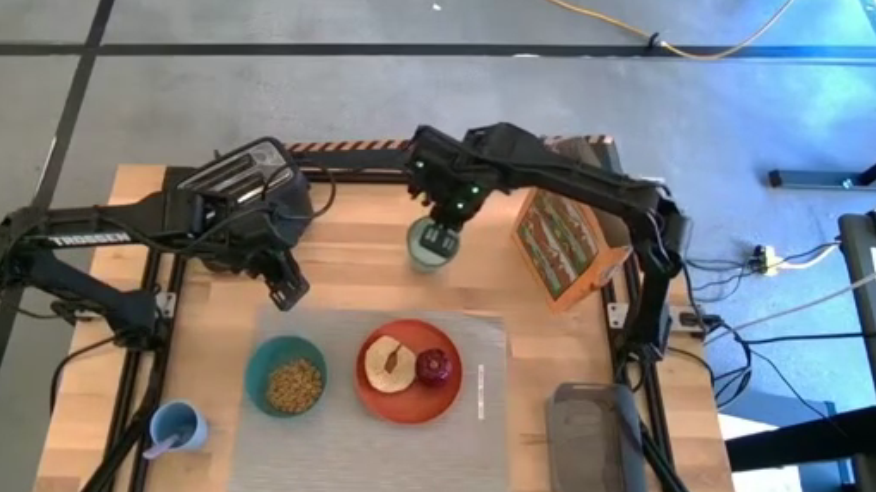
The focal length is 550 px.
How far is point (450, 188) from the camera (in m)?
0.811
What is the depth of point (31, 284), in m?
0.722
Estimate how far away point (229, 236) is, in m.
0.677
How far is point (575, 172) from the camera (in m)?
0.687
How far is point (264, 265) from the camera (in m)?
0.787
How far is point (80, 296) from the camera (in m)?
0.808
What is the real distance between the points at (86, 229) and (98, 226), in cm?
1.4
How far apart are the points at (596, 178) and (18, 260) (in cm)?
72.0
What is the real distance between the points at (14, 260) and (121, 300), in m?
0.234
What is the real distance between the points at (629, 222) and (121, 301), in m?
0.769
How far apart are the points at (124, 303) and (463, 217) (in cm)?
56.6
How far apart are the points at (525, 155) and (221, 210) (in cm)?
38.8
